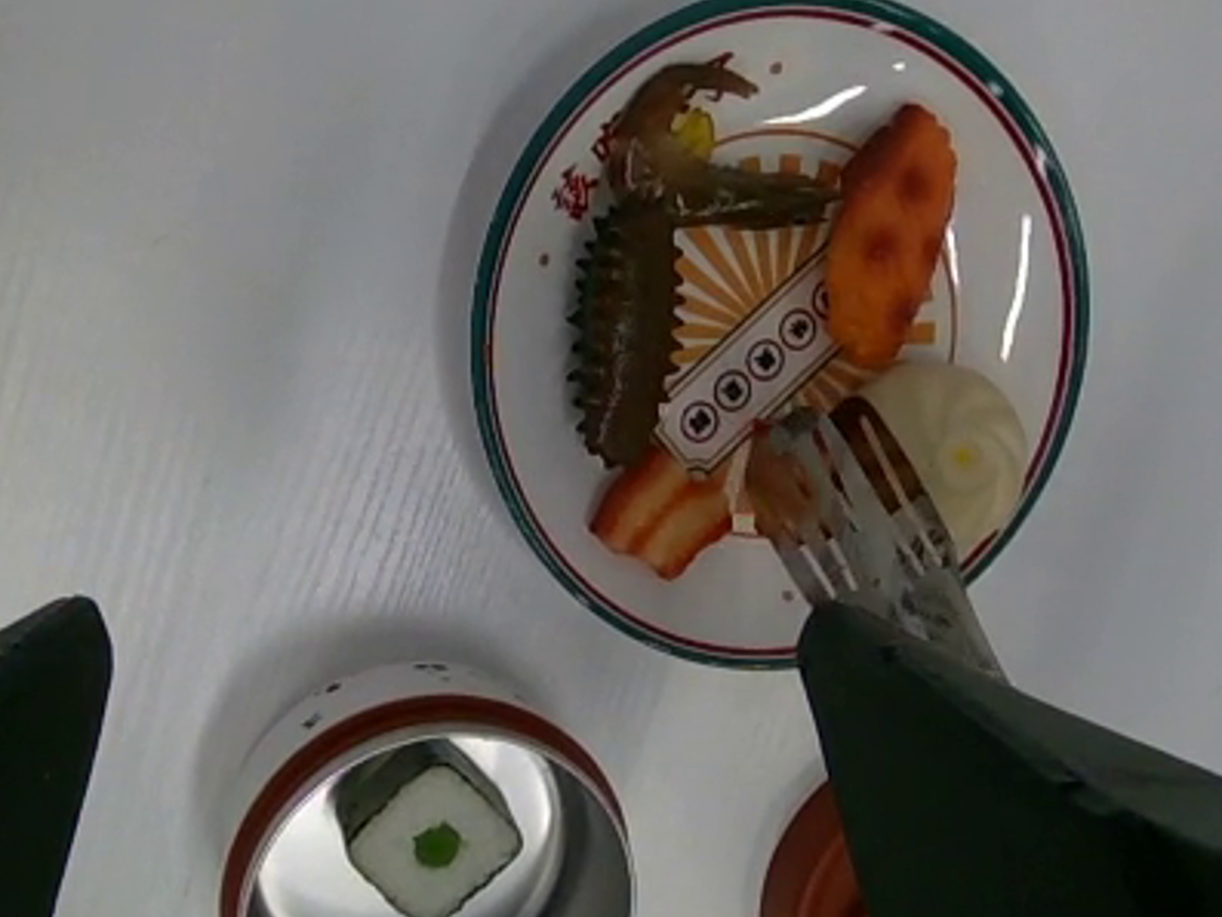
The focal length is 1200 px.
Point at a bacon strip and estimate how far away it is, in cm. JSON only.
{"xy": [666, 515], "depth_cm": 35.4}
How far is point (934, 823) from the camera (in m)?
0.110
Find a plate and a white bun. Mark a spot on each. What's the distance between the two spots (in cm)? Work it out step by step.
Plate: at (521, 223), depth ≈ 33.4 cm
White bun: at (952, 432), depth ≈ 34.7 cm
Gap across the image ≈ 13.8 cm
Depth gap = 34.7 - 33.4 = 1.3 cm
Distance = √(gap across the image² + depth gap²) = √(13.8² + 1.3²) = 13.9 cm
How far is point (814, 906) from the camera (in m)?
0.393
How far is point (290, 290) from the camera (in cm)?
33.5
